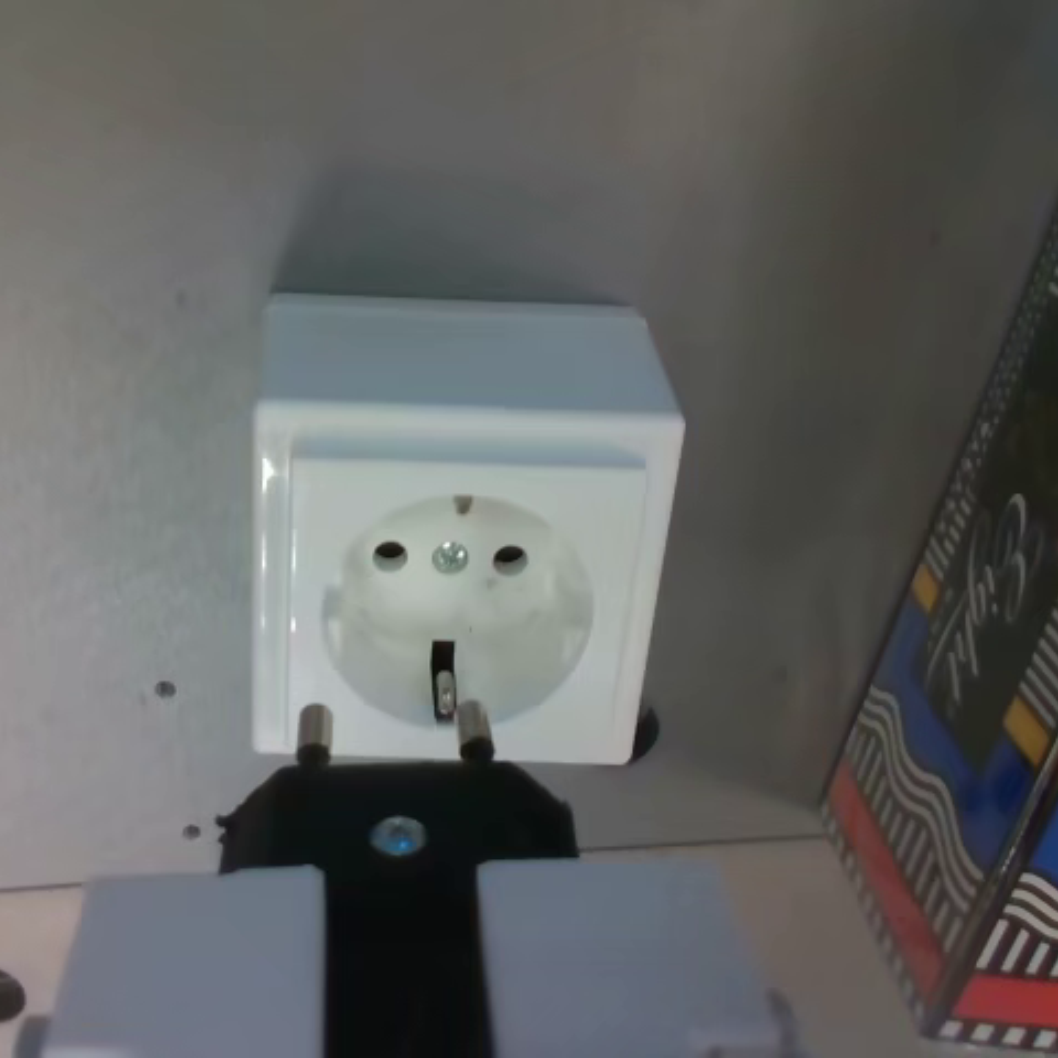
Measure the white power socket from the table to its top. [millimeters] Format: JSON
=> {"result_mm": 50}
